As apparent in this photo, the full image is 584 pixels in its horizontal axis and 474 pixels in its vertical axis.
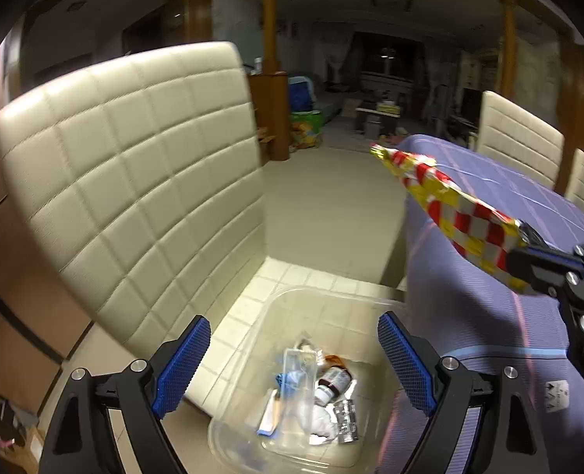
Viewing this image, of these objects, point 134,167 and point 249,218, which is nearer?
point 134,167

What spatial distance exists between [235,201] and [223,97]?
7.13 inches

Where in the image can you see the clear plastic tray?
(300, 380)

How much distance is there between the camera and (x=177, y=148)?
0.897ft

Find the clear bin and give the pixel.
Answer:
[333,298]

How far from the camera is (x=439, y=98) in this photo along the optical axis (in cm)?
388.4

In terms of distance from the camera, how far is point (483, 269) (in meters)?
0.114

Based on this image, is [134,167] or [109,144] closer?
[109,144]

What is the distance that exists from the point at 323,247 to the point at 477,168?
3.292 feet

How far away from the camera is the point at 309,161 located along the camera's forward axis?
87.52 inches

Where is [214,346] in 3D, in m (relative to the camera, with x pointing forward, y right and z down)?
(0.420, -0.153, 0.214)

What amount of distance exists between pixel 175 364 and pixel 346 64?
20.411ft

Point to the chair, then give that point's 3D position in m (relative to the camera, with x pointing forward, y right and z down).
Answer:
[138, 181], at (0.231, -0.177, -0.067)

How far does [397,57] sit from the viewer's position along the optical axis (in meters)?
4.072

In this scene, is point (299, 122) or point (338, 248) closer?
point (338, 248)

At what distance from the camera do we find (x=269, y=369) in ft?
1.052

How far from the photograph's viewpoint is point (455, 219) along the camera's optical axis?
0.127 metres

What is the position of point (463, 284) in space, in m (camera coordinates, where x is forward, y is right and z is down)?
(0.156, 0.140, 0.037)

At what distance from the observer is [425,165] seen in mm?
150

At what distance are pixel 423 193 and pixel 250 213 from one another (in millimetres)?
354
